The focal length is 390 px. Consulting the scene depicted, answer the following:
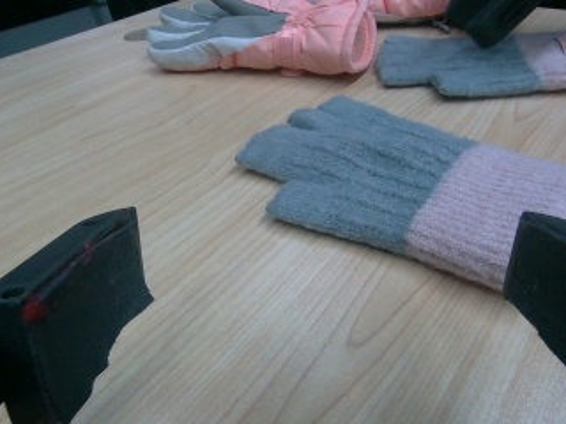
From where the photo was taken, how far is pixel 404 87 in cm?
28.0

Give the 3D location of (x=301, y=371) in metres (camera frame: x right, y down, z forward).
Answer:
(0.006, 0.054, 0.128)

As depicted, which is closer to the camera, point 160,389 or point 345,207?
point 160,389

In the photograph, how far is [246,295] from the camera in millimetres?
154

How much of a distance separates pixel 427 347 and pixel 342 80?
222 millimetres

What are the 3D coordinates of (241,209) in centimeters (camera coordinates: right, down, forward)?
(-2.1, -0.1, 19.3)

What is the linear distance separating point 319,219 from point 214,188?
0.067 m

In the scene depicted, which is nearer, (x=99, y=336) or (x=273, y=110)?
(x=99, y=336)

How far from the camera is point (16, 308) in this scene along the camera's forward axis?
5.8 cm

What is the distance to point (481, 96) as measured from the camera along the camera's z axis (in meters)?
0.257

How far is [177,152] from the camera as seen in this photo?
0.239 meters

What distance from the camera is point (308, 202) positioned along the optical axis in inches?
6.97

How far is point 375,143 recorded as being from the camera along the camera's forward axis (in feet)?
0.663

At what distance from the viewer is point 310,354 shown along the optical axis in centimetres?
13.3

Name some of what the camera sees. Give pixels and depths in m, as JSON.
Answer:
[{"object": "grey palm", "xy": [244, 25], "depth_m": 0.307}]

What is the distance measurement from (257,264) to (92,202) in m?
0.105

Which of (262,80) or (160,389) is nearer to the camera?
(160,389)

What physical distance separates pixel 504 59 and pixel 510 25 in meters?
0.025
